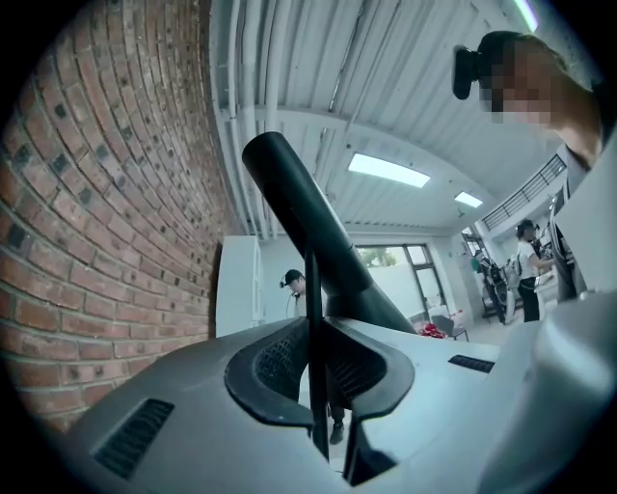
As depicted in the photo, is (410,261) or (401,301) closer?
(401,301)

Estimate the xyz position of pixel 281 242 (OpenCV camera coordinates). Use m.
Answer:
(-0.536, -0.088, 2.451)

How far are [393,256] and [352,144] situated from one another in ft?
8.694

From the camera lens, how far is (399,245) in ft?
10.769

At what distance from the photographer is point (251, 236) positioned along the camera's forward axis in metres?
1.097

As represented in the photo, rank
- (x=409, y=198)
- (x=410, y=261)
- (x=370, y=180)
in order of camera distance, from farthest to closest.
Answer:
(x=410, y=261) > (x=409, y=198) > (x=370, y=180)

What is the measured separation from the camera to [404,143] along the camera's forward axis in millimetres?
1206

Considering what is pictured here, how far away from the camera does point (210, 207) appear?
0.897 metres

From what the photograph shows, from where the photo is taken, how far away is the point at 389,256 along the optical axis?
3.130m

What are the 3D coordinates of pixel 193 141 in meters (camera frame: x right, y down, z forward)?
(-0.648, -0.581, 0.554)

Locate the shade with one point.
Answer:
(308, 221)

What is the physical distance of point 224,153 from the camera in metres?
1.005

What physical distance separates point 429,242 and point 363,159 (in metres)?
3.371

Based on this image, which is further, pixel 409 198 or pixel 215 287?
pixel 409 198

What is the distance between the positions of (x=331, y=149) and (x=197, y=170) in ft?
4.429

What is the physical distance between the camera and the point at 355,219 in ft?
9.122

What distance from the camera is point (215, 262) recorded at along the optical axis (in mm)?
988

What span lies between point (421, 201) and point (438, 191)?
0.368 metres
